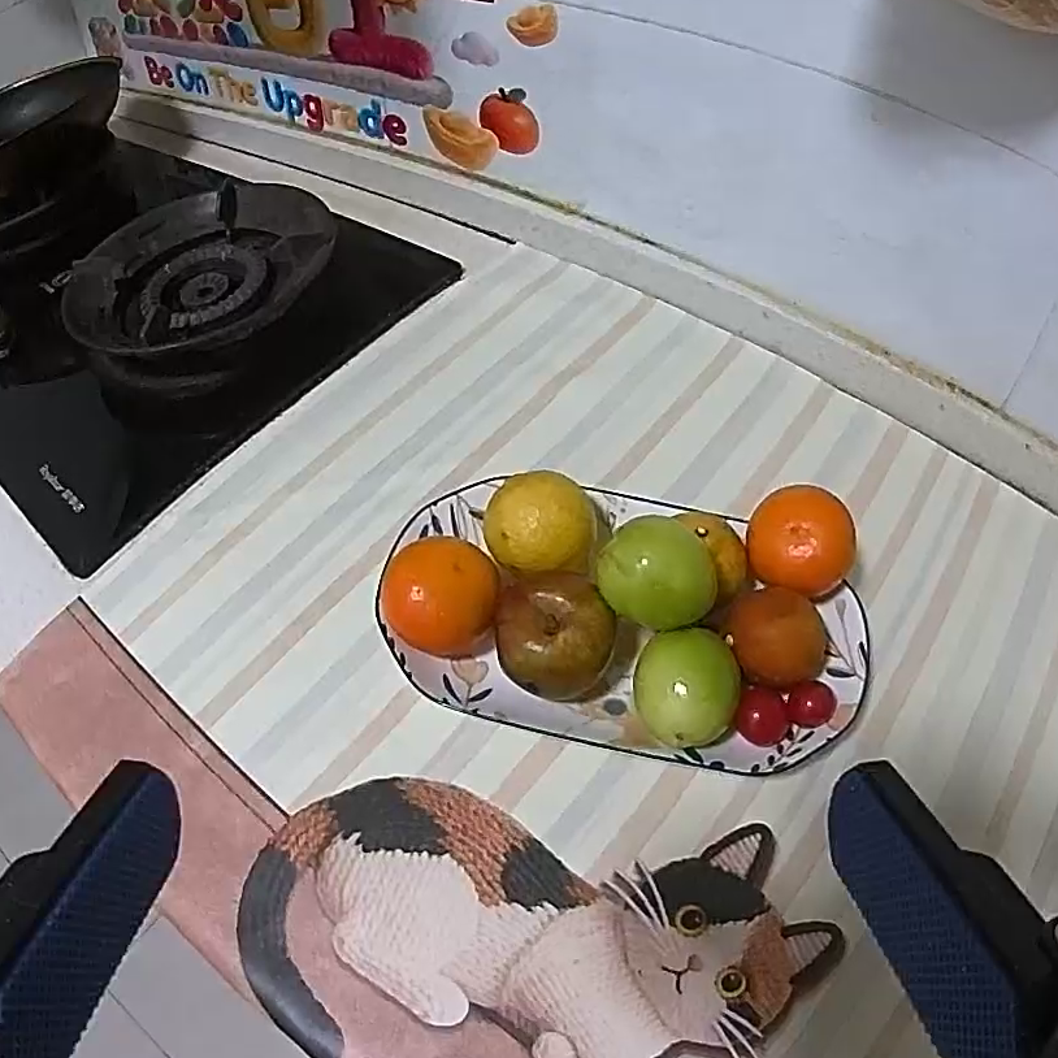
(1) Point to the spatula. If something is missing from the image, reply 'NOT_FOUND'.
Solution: NOT_FOUND
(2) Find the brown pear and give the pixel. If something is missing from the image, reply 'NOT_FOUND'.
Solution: [556, 633]
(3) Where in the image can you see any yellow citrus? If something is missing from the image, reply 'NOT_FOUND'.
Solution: [540, 517]
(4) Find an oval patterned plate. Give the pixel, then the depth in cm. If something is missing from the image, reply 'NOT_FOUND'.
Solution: [845, 718], 38.8cm
